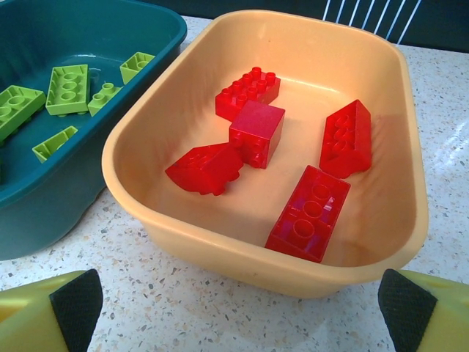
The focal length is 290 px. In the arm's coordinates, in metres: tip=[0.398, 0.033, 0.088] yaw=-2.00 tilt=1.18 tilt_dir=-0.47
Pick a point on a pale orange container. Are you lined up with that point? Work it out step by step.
Pale orange container: at (220, 243)
Going straight down, the gripper lands at: (227, 339)
Error right in the picture ≈ -0.006 m
Error up in the picture ≈ 0.023 m
Picture right, in the arm's axes = (cos(yaw), sin(yaw)) = (cos(-2.00), sin(-2.00)) = (-0.416, -0.909)
Picture up, in the arm's axes = (-sin(yaw), cos(yaw)) = (0.909, -0.416)
Move = error right * picture right + error up * picture up = -0.006 * (-0.416, -0.909) + 0.023 * (0.909, -0.416) = (0.023, -0.004) m
New position = tip + move = (0.398, 0.033) + (0.023, -0.004) = (0.421, 0.029) m
Distance to move = sqrt(0.023^2 + (-0.004)^2) = 0.023 m
Lined up (within 0.02 m)? 0.023 >= 0.02, so no
